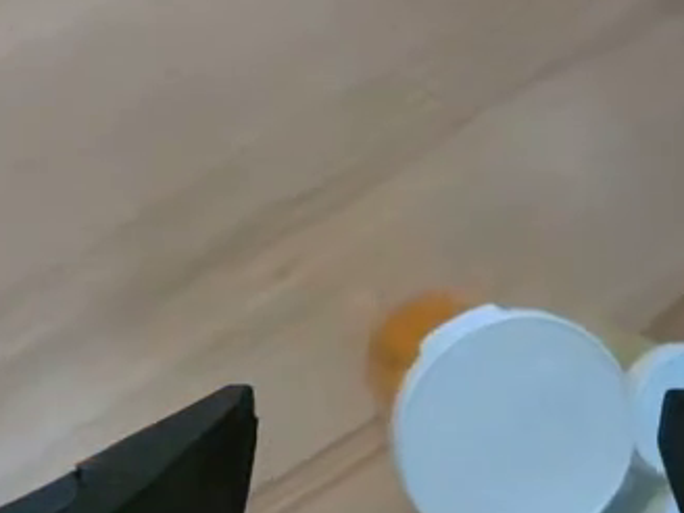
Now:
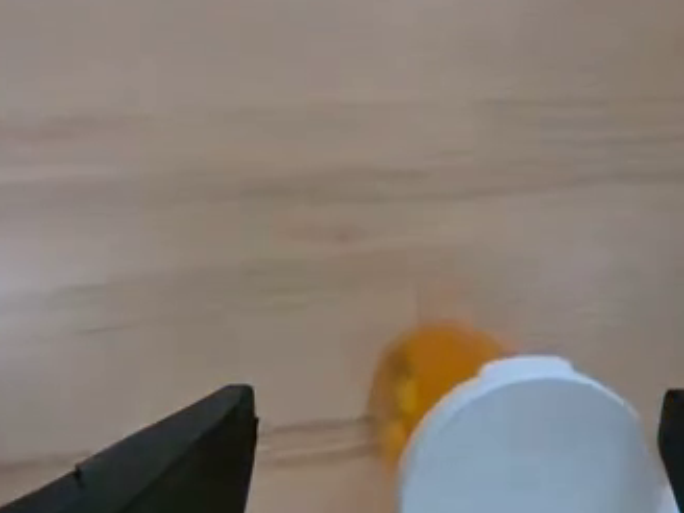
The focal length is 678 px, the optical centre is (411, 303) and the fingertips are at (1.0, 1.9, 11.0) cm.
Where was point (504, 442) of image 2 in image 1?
[476, 391]
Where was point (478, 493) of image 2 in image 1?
[469, 445]
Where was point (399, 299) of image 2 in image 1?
[359, 302]
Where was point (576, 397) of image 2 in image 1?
[520, 328]
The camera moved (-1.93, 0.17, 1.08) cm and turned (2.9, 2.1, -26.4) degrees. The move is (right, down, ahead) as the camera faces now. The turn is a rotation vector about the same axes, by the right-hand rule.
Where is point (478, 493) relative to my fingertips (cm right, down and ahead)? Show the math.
Match in image 1: (469, 445)
Lens distortion: small
Without the rotation = (469, 445) rotated by (-2.9, -2.1, 26.4) degrees = (368, 485)
Shift in x = 368 - 478 = -110 px
Pixels from centre = 368 - 411 = -43 px
Depth = (focal length * move right - pixels from centre * move ahead) / shift = (678 * (-1.93) - (-43) * 1.08) / (-110) = (-1308.54 - (-46.44)) / (-110) = -1262.1 / (-110) = 11.5 cm
Right of the camera = (x - centre x) * depth / focal length = (478 - 411) * 11.5 / 678 = 1.1 cm
Down from the camera = (y - centre y) * depth / focal length = (493 - 303) * 11.5 / 678 = 3.2 cm
From the fingertips = (right, down, depth) - fingertips = (1.1, 3.2, 11.5) - (1.0, 1.9, 11.0) = (0.1, 1.3, 0.5) cm
If I closed now, would that point be between the fingertips? maybe
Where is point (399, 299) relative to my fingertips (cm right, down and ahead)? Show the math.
Match in image 1: (359, 302)
Lens distortion: small
Without the rotation = (359, 302) rotated by (-2.9, -2.1, 26.4) degrees = (333, 306)
Shift in x = 333 - 399 = -66 px
Pixels from centre = 333 - 411 = -78 px
Depth = (focal length * move right - pixels from centre * move ahead) / shift = (678 * (-1.93) - (-78) * 1.08) / (-66) = (-1308.54 - (-84.24)) / (-66) = -1224.3 / (-66) = 18.6 cm
Right of the camera = (x - centre x) * depth / focal length = (399 - 411) * 18.6 / 678 = -0.3 cm
Down from the camera = (y - centre y) * depth / focal length = (299 - 303) * 18.6 / 678 = -0.1 cm
From the fingertips = (right, down, depth) - fingertips = (-0.3, -0.1, 18.6) - (1.0, 1.9, 11.0) = (-1.3, -2.0, 7.6) cm
If I closed now, would that point be between the fingertips? no
